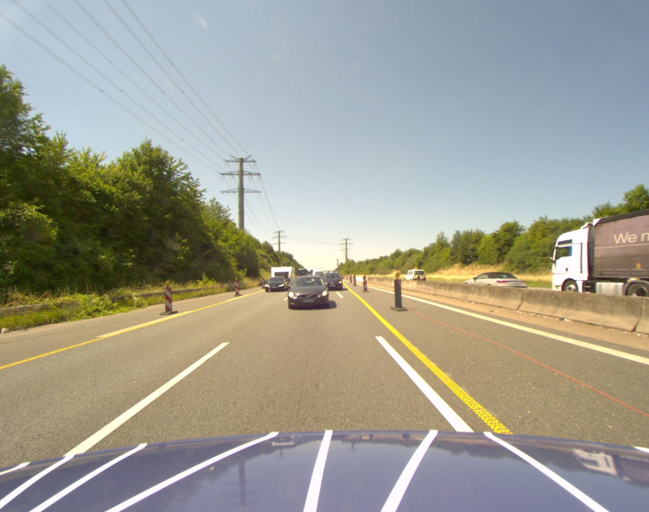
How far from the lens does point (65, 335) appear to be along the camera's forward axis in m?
9.80

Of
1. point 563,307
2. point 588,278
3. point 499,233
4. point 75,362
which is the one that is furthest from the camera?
point 499,233

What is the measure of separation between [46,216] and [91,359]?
1643 cm

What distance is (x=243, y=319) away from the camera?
1160 centimetres

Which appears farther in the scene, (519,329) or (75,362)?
(519,329)

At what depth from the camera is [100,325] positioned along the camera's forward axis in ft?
38.5

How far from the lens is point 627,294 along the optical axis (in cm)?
1354

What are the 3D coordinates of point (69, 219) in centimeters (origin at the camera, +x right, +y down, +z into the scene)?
(-1727, -240, 2150)

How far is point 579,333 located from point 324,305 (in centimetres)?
849

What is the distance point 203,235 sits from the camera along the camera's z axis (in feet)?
147

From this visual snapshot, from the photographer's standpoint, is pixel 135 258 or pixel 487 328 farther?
pixel 135 258

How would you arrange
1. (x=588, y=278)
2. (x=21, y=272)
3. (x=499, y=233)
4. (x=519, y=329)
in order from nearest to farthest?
(x=519, y=329)
(x=21, y=272)
(x=588, y=278)
(x=499, y=233)

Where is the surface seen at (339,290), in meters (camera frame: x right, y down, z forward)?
(1.37, 3.14, 27.08)

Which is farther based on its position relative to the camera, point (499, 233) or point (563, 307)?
point (499, 233)

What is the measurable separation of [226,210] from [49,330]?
1785 inches

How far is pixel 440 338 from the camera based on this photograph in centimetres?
740

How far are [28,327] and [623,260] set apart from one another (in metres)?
24.3

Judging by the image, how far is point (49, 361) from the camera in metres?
6.61

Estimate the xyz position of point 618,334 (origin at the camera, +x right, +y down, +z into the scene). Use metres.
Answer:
(6.78, 1.82, 6.92)

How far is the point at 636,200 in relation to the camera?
1565 inches

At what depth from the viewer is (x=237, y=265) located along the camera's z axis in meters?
47.9

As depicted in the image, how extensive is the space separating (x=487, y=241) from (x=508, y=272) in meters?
16.1

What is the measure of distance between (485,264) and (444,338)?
5714 centimetres
